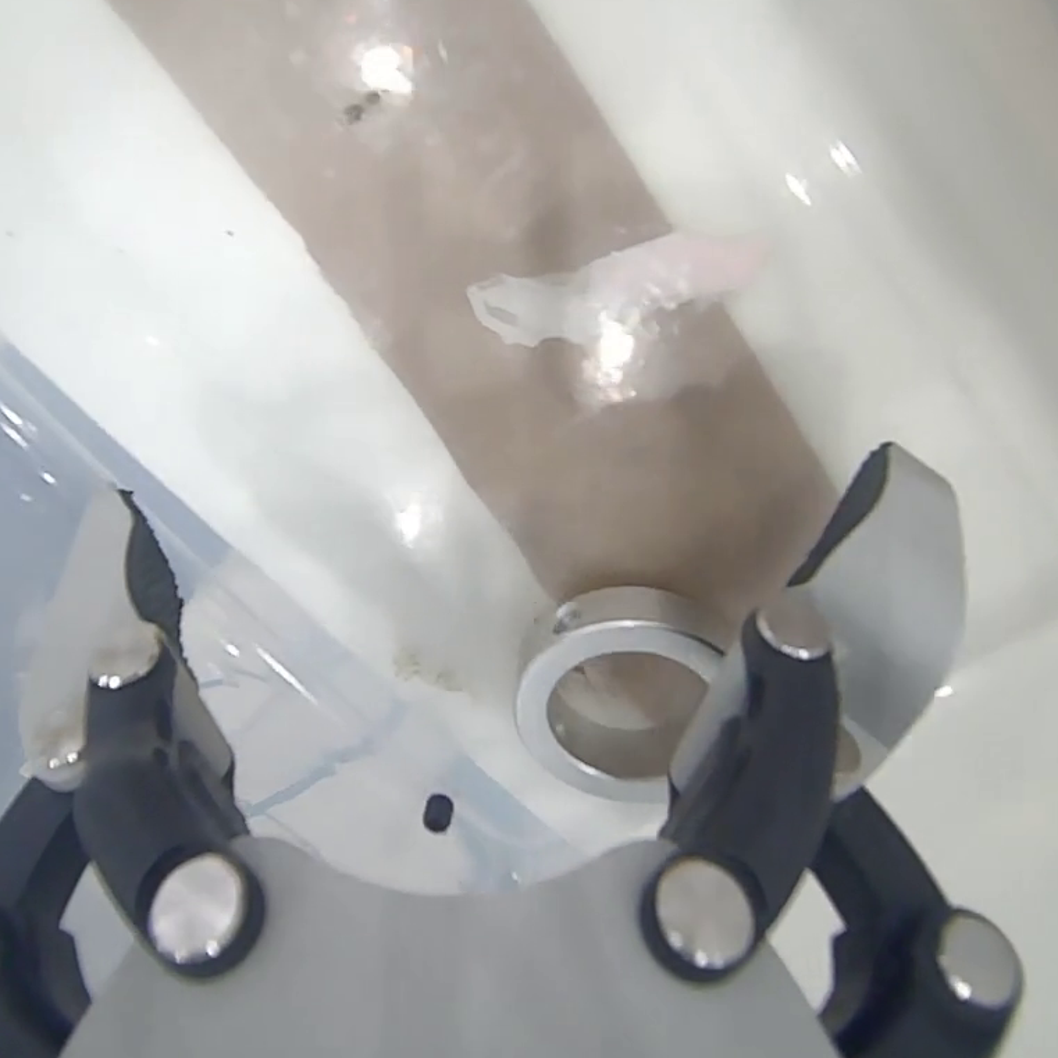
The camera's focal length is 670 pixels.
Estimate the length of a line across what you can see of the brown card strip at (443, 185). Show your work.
Physical size ≈ 5.6 cm
Endpoints: (325, 275), (579, 84)
Size in pixels = √((579 - 325)² + (275 - 84)²) = 318 px
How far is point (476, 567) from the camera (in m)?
0.15
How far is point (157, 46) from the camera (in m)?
0.12
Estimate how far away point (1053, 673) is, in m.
0.14
